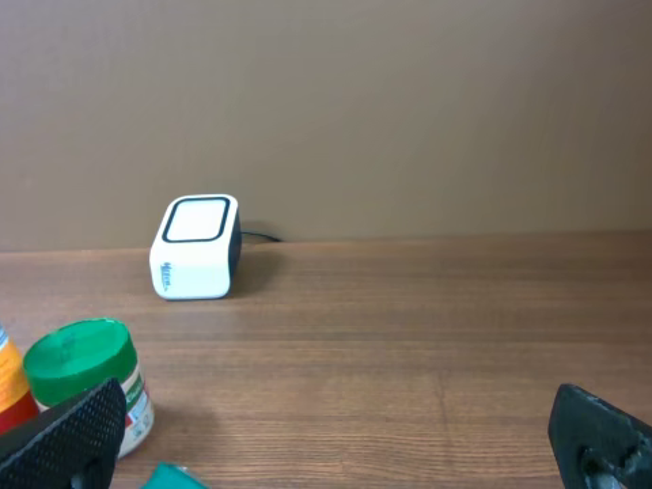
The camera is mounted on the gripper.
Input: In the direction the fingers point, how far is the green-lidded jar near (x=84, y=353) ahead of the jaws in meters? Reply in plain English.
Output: Roughly 0.159m ahead of the tips.
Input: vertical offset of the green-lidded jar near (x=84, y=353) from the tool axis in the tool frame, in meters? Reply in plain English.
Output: The gripper's vertical error to the green-lidded jar near (x=84, y=353), expressed in its own frame, is 0.115m down.
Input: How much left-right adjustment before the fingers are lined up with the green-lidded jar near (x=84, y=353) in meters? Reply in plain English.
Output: 0.168m left to line up with the green-lidded jar near (x=84, y=353).
